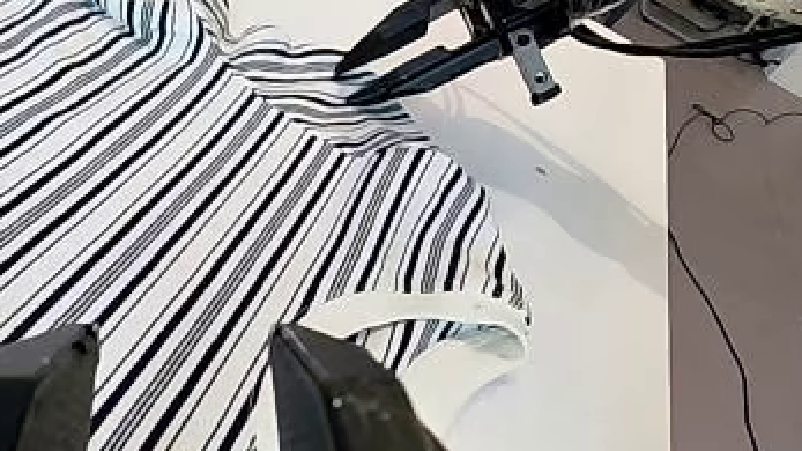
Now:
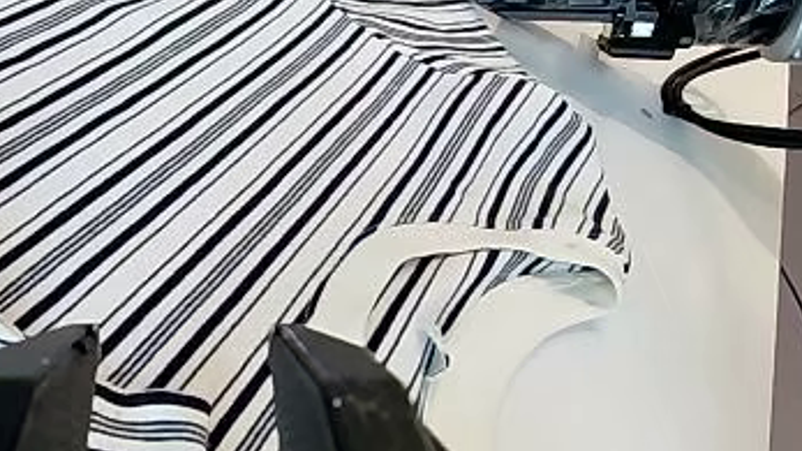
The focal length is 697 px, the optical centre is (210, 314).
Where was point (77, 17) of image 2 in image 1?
[17, 130]
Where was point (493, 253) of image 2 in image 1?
[409, 323]
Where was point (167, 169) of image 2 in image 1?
[113, 272]
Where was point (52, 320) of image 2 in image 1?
hidden
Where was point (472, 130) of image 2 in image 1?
[384, 201]
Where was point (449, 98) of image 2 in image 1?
[363, 172]
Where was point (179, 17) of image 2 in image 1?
[112, 120]
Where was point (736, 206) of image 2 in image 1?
[627, 251]
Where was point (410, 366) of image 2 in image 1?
hidden
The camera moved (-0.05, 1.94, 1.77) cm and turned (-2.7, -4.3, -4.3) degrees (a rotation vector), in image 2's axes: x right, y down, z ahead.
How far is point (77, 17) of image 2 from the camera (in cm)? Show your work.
In image 1: (17, 130)
Lens distortion: small
Corrected for the turn = (17, 130) rotated by (2.7, 4.3, 4.3) degrees = (85, 86)
Parallax in y = 86 − 17 = 69 px
Pixels from centre = 86 − 314 = -228 px
Depth = (focal length × move down − pixels from centre × move ahead) ÷ parallax = (697 × 1.94 − (-228) × 1.77) ÷ 69 = (1352.18 − (-403.56)) ÷ 69 = 1755.74 ÷ 69 = 25.4 cm
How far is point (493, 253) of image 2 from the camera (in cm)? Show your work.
In image 1: (409, 323)
Lens distortion: small
Corrected for the turn = (409, 323) rotated by (2.7, 4.3, 4.3) degrees = (467, 307)
Parallax in y = 307 − 253 = 54 px
Pixels from centre = 307 − 314 = -7 px
Depth = (focal length × move down − pixels from centre × move ahead) ÷ parallax = (697 × 1.94 − (-7) × 1.77) ÷ 54 = (1352.18 − (-12.39)) ÷ 54 = 1364.57 ÷ 54 = 25.3 cm
